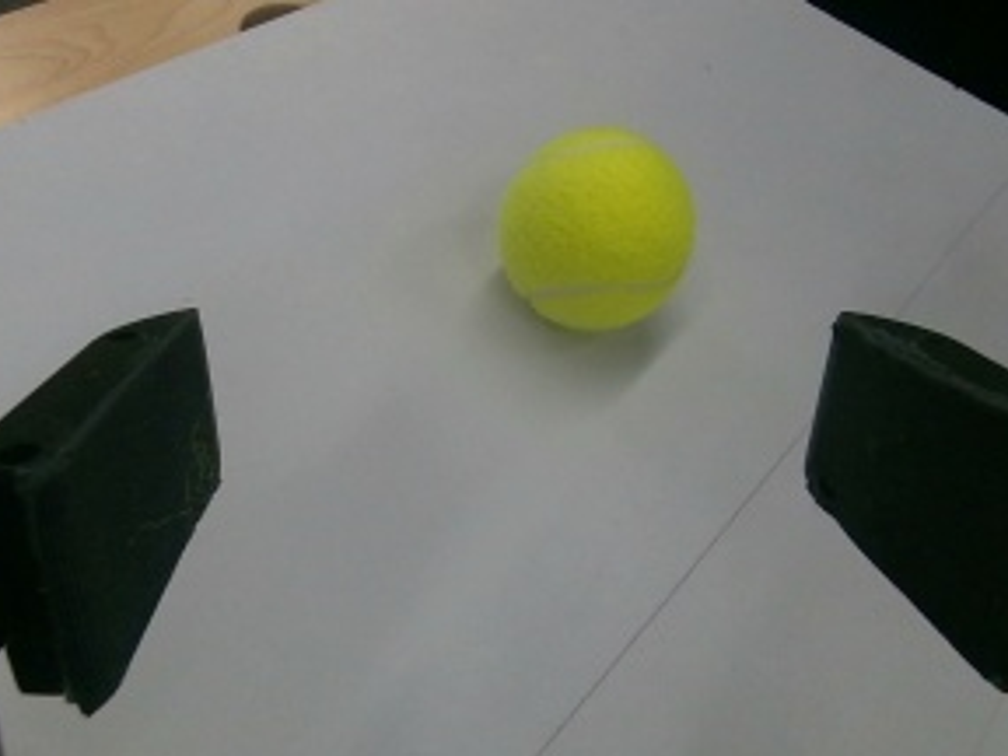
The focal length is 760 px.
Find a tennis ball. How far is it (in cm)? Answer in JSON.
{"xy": [596, 225], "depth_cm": 23.3}
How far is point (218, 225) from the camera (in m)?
0.282
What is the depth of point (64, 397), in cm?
7.8
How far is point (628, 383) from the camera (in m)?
0.271
